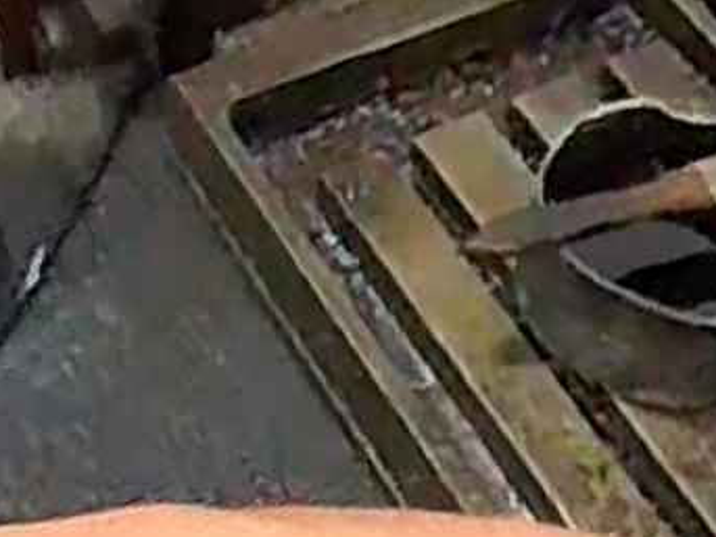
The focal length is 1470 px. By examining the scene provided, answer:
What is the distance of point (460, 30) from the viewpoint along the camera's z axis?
27.03 inches

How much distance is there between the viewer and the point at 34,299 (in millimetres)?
1577

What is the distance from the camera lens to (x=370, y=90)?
2.203ft

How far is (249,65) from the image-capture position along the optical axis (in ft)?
2.109

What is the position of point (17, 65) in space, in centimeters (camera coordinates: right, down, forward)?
(-44.6, -26.6, 192.1)

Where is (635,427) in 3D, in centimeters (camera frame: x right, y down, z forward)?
(10.3, 5.9, 55.8)

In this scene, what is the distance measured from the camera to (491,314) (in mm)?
578

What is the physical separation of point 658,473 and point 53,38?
143.4 cm

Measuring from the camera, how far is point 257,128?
0.644m

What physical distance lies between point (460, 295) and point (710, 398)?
0.101 meters

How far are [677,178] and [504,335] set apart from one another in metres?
0.087

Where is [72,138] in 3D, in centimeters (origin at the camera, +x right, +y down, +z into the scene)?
(-36.6, -16.6, 187.6)

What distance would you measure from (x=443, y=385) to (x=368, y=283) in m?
0.060

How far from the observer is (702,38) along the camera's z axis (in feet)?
2.313

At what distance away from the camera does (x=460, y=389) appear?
1.883 feet

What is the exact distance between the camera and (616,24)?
708 mm
